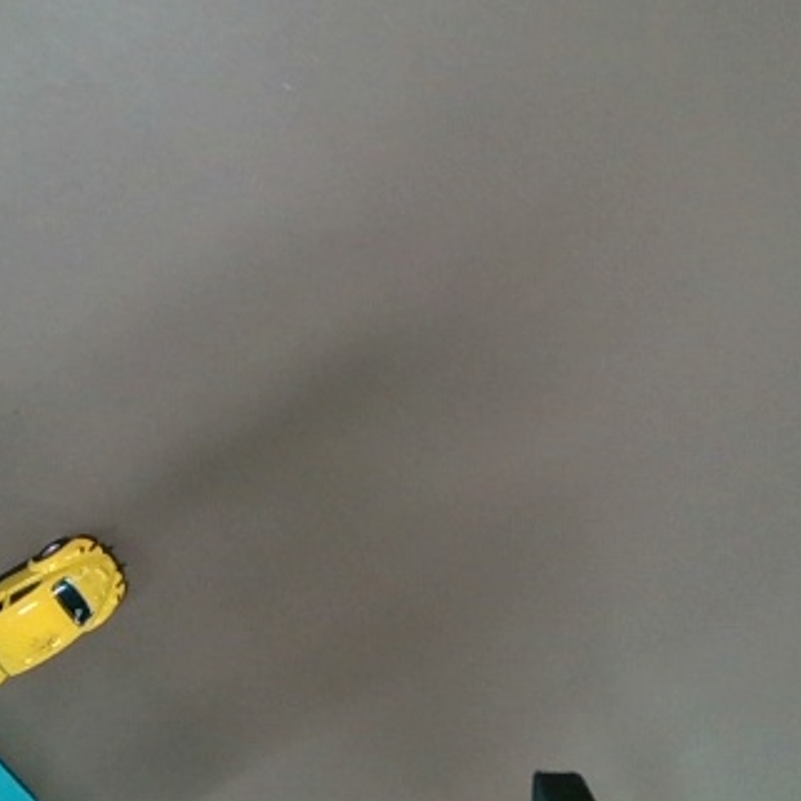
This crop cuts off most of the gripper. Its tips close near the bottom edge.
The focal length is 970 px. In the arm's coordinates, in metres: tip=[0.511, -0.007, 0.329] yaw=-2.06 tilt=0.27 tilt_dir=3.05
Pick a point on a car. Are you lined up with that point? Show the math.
Car: at (21, 615)
Where the gripper would land: (215, 334)
Gap right in the image ≈ -0.101 m
Gap up in the image ≈ -0.125 m
Image right, in the arm's axes = (cos(yaw), sin(yaw)) = (cos(-2.06), sin(-2.06)) = (-0.470, -0.883)
Image up, in the arm's axes = (-sin(yaw), cos(yaw)) = (0.883, -0.470)
Move = gap right × image right + gap up × image up = -0.101 × (-0.470, -0.883) + (-0.125) × (0.883, -0.470) = (-0.063, 0.148) m
Target = tip + move = (0.511, -0.007) + (-0.063, 0.148) = (0.448, 0.141) m
Distance to move = √((-0.063)² + 0.148²) = 0.161 m
Lined up (within 0.02 m)? 0.161 ≥ 0.02, so no
